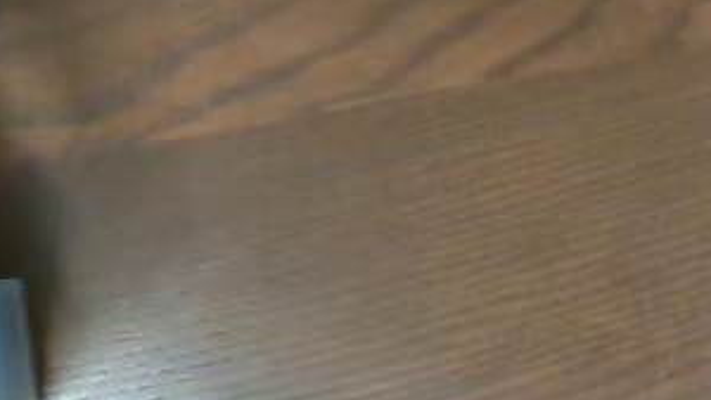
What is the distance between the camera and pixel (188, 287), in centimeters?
around 30.8 cm
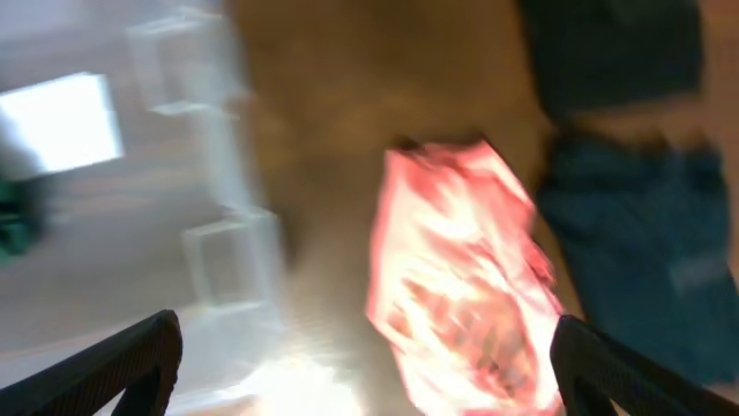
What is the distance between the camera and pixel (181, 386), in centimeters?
around 31.5 cm
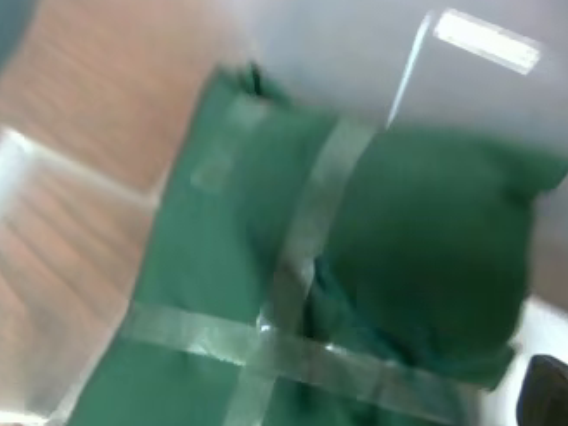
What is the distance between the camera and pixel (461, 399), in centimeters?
around 16.2 cm
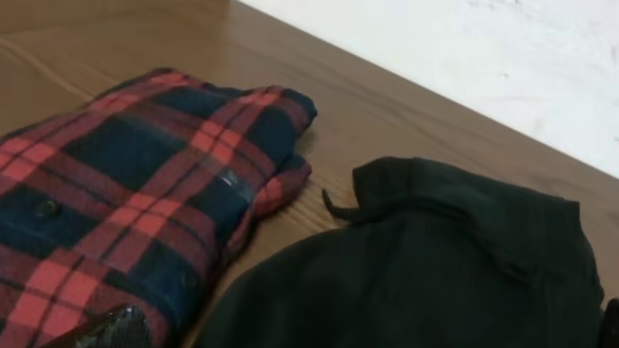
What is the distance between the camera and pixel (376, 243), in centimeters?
around 29.5 cm
